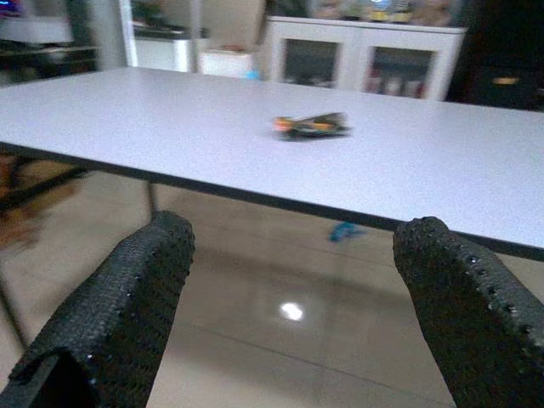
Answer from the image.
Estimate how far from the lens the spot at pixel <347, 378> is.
912 mm.
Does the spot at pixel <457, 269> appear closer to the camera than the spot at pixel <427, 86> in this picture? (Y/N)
Y
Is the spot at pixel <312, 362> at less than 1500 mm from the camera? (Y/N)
Y
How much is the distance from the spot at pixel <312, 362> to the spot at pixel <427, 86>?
approx 1030 mm
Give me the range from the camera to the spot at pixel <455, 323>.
Roughly 73 mm from the viewpoint.
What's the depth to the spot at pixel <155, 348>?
74 mm from the camera.
